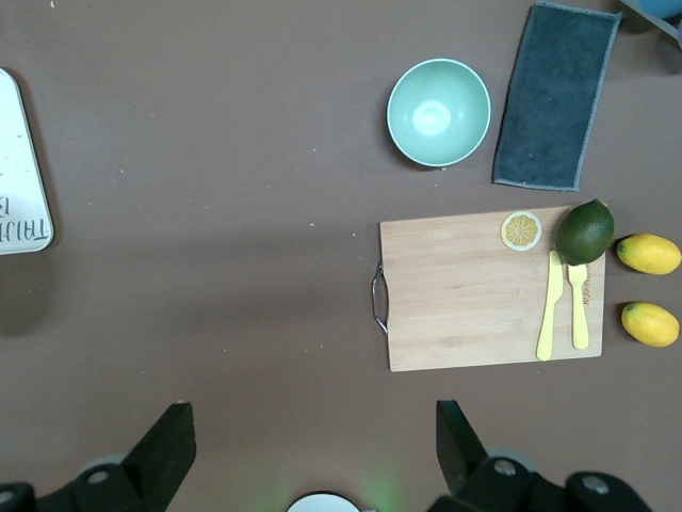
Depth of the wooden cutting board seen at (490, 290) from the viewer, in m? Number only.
0.620
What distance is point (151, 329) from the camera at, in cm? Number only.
65.4
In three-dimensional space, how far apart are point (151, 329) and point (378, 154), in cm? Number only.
44.6
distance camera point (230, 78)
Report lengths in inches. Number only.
22.6
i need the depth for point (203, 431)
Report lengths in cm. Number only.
68.8
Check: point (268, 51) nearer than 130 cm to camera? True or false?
true
